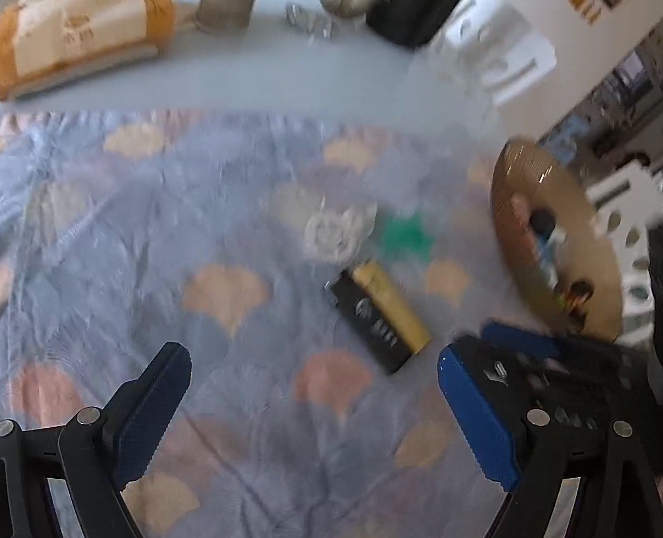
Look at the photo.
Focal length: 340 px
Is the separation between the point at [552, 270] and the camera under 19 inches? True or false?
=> true
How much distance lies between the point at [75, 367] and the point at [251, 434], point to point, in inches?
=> 4.5 inches
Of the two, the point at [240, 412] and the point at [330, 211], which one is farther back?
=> the point at [330, 211]
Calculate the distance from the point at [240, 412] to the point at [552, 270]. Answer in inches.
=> 13.9 inches
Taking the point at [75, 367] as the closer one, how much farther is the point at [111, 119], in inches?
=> 2.7 inches
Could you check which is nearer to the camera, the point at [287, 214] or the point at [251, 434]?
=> the point at [251, 434]
